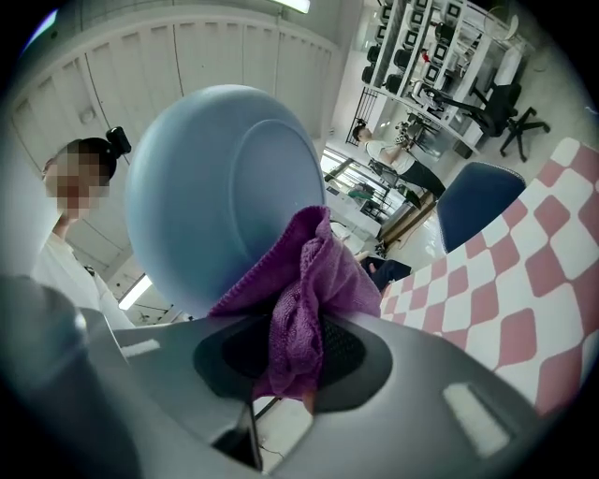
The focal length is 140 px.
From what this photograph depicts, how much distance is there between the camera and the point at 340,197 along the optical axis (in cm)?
473.3

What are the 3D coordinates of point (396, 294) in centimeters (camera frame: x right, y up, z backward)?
(43.0, -25.1, -49.7)

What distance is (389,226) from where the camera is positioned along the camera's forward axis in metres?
3.066

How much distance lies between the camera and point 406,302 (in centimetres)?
40.4

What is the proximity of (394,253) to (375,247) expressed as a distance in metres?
0.731

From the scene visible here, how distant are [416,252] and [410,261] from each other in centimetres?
18.3

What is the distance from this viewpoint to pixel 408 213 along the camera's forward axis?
255.4 centimetres

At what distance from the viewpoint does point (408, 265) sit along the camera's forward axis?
1.886 meters

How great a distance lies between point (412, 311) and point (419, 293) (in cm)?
6.8

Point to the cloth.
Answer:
(314, 285)

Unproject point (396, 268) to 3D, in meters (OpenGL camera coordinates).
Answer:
(1.248, -0.408, -1.496)

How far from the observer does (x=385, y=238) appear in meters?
3.191

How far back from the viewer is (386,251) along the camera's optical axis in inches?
119.73

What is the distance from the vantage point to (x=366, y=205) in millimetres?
4605
